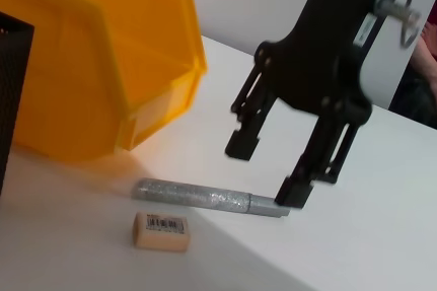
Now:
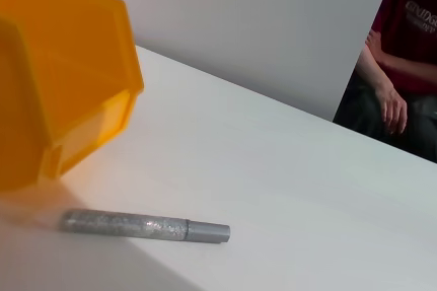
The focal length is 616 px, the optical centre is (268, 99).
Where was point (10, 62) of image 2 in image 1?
[91, 39]
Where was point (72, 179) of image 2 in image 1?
[142, 153]
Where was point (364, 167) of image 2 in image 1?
[420, 154]
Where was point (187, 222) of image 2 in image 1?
[249, 195]
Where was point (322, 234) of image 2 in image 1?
[379, 214]
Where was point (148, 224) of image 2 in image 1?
[213, 196]
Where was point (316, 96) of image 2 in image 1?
[372, 84]
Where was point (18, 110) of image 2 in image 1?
[97, 84]
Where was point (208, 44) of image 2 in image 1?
[266, 31]
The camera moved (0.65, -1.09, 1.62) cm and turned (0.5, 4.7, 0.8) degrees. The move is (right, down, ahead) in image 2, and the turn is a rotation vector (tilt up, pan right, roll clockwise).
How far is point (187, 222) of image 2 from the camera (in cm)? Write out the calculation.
Match in image 1: (249, 195)
Lens distortion: small
With the camera's turn undone = (249, 195) rotated by (-0.5, -4.7, -0.8) degrees = (200, 202)
Parallax in y = 202 − 222 = -20 px
Pixels from centre = 202 − 99 = 103 px
Depth = (focal length × move down − pixels from centre × move ahead) ÷ parallax = (616 × (-1.09) − 103 × 1.62) ÷ (-20) = (-671.44 − 166.86) ÷ (-20) = -838.3 ÷ (-20) = 41.9 cm
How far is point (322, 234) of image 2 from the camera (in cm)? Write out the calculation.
Match in image 1: (379, 214)
Lens distortion: small
With the camera's turn undone = (379, 214) rotated by (-0.5, -4.7, -0.8) degrees = (329, 217)
Parallax in y = 217 − 234 = -17 px
Pixels from centre = 217 − 99 = 118 px
Depth = (focal length × move down − pixels from centre × move ahead) ÷ parallax = (616 × (-1.09) − 118 × 1.62) ÷ (-17) = (-671.44 − 191.16) ÷ (-17) = -862.6 ÷ (-17) = 50.7 cm
